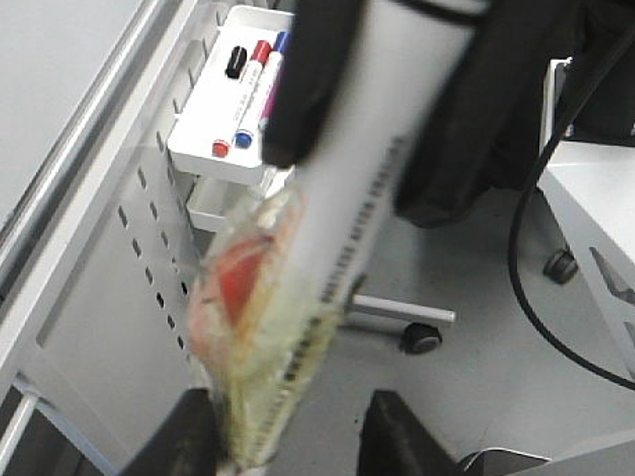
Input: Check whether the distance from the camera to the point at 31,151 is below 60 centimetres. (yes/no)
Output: yes
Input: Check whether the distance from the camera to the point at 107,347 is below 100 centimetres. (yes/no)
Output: yes
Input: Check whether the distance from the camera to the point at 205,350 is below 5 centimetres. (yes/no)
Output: no
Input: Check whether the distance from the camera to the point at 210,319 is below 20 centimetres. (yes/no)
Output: yes
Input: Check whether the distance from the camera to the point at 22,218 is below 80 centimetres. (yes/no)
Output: yes
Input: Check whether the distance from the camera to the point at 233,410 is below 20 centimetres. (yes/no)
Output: yes
